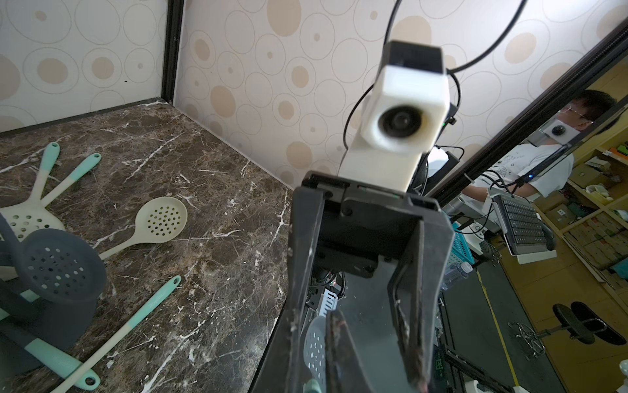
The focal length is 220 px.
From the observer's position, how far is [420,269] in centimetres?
12.1

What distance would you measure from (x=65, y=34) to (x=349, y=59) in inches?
27.22

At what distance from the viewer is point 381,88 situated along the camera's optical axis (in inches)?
4.12

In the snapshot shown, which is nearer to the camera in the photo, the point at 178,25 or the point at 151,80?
the point at 178,25

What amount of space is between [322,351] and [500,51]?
2.454 feet

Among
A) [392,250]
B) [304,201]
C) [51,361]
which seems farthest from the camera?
[51,361]

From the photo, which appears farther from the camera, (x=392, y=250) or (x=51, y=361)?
(x=51, y=361)

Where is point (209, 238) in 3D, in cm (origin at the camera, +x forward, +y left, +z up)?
(55.0, 25.6, -10.1)

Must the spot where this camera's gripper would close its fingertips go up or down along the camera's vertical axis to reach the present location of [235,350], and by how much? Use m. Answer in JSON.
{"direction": "down", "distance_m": 0.234}

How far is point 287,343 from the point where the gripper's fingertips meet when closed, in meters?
0.024

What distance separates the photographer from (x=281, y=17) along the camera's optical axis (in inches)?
24.73

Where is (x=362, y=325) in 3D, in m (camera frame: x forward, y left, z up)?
(0.600, -0.140, -0.332)

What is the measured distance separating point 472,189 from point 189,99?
1.035m

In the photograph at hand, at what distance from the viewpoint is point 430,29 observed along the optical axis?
549mm

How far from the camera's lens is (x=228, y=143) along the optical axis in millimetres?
818

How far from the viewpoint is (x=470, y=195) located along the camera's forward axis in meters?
0.684

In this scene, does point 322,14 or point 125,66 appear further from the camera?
point 125,66

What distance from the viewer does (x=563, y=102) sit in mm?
516

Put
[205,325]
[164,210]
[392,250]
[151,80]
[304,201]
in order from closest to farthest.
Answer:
[304,201] < [392,250] < [205,325] < [164,210] < [151,80]

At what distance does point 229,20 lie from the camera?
671mm

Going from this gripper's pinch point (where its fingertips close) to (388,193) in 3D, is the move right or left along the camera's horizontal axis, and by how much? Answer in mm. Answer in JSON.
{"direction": "right", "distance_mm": 57}

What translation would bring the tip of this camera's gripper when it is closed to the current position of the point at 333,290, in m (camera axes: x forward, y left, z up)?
(0.531, -0.062, -0.201)

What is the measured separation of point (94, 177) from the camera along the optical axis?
0.510 meters

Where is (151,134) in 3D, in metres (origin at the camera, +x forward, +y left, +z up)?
(0.673, 0.490, 0.177)

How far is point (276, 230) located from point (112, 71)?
648 mm

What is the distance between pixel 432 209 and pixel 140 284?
20.40 inches

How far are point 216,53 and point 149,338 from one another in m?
0.765
